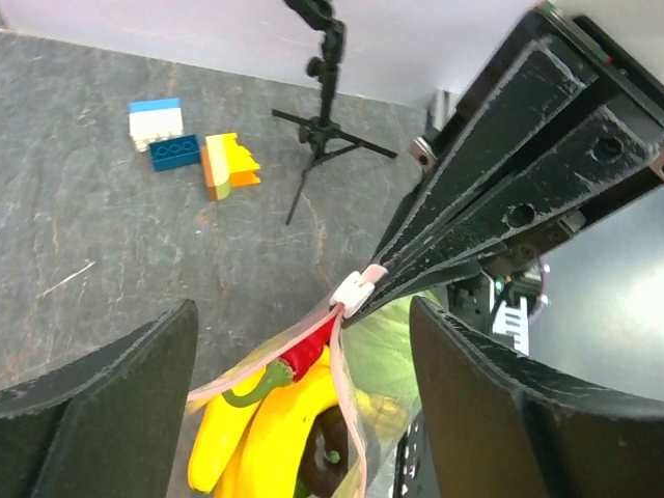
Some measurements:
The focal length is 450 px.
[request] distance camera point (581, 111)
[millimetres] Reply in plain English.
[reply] 148 mm or so.
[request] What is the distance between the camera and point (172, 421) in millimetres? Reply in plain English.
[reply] The depth is 115 mm.
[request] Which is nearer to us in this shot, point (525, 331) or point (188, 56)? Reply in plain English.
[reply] Point (525, 331) is the nearer one.
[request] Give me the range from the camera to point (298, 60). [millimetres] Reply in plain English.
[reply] About 676 mm from the camera.
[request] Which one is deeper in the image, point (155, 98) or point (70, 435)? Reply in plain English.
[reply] point (155, 98)
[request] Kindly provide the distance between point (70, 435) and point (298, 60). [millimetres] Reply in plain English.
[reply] Estimated: 686 mm.
